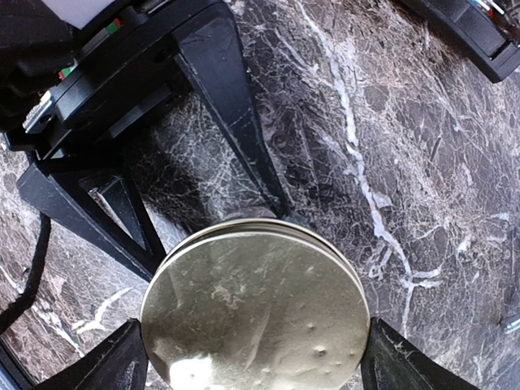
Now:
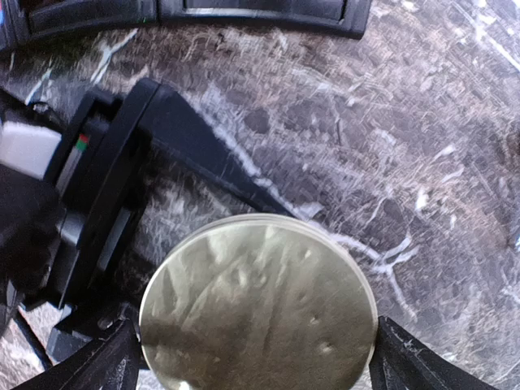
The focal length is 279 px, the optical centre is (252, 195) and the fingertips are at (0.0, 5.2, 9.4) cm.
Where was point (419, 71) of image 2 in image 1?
[516, 137]
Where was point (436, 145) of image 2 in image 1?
[497, 206]
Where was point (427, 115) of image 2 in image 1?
[504, 178]
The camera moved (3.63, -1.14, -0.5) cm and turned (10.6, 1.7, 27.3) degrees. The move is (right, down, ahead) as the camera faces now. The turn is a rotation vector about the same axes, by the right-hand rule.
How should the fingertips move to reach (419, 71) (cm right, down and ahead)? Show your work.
In image 1: (516, 137)
Lens distortion: too large to triangulate
Depth ≈ 16.4 cm
Right of the camera ≈ 12.2 cm
Down from the camera ≈ -9.1 cm
Offset = (right, down, depth) - fingertips = (12.2, -9.1, 16.4) - (0.0, 5.2, 9.4) = (12.2, -14.3, 7.0) cm
Is that point where the fingertips would close? no
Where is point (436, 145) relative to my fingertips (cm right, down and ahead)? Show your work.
In image 1: (497, 206)
Lens distortion: too large to triangulate
Depth ≈ 15.9 cm
Right of the camera ≈ 12.5 cm
Down from the camera ≈ -3.4 cm
Offset = (right, down, depth) - fingertips = (12.5, -3.4, 15.9) - (0.0, 5.2, 9.4) = (12.5, -8.6, 6.5) cm
Is that point where the fingertips would close? no
